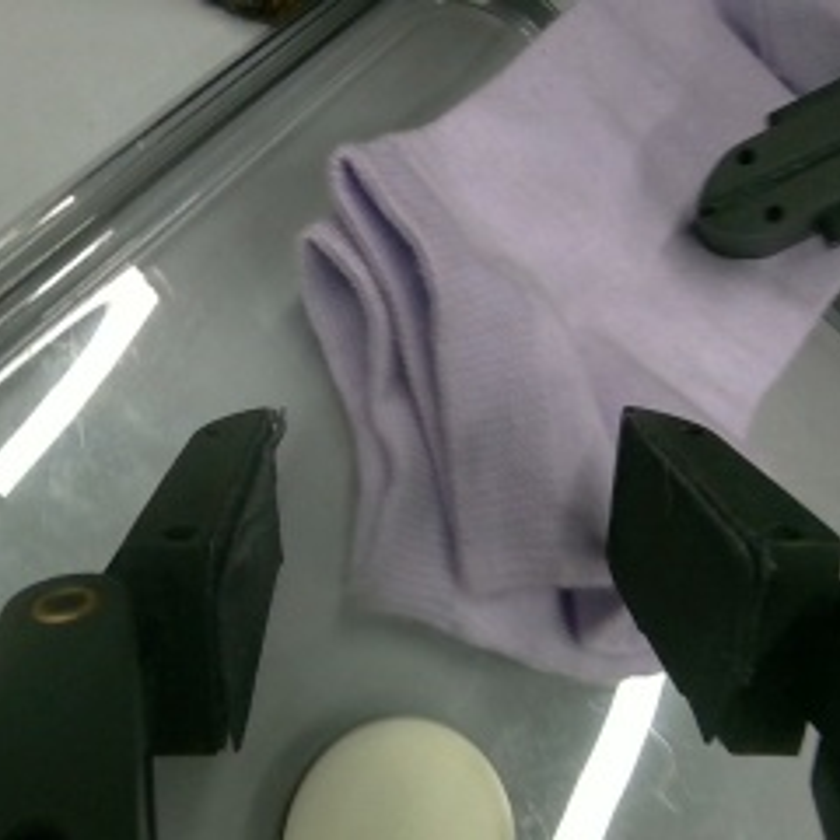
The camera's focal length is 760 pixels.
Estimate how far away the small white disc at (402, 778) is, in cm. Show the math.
True size ≈ 3.0 cm
Edges: (302, 778), (498, 778)
Apparent size = 498 - 302 = 196 px
Depth = focal length × true size / apparent size = 760 × 3.0 / 196 = 11.6 cm
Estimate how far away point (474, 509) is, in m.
0.105
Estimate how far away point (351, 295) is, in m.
0.125
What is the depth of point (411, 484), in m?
0.123
